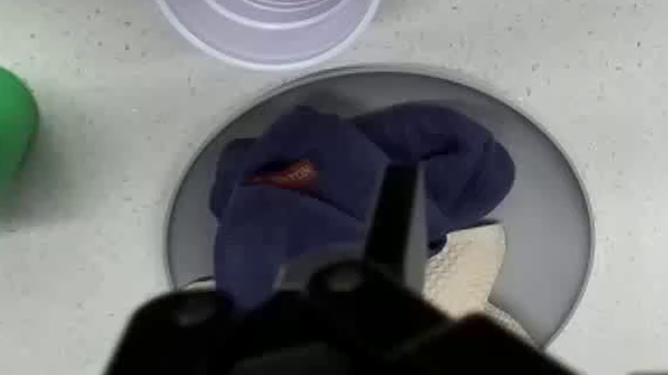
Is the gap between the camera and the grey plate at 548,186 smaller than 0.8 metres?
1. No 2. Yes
2
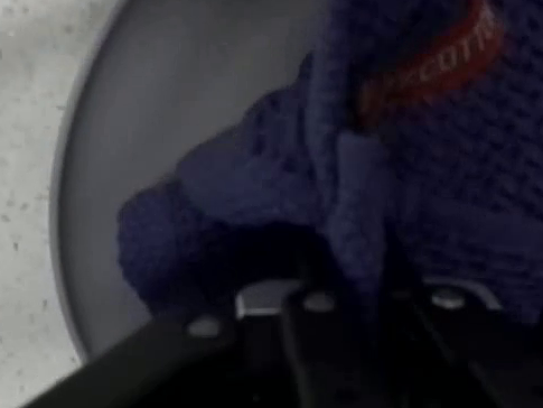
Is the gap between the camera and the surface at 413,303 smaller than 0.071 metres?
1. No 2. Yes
1
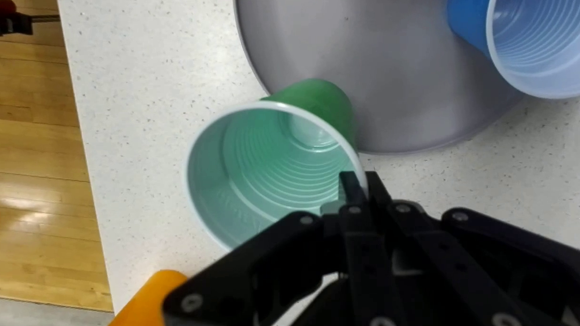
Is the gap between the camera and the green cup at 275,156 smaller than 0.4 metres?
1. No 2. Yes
2
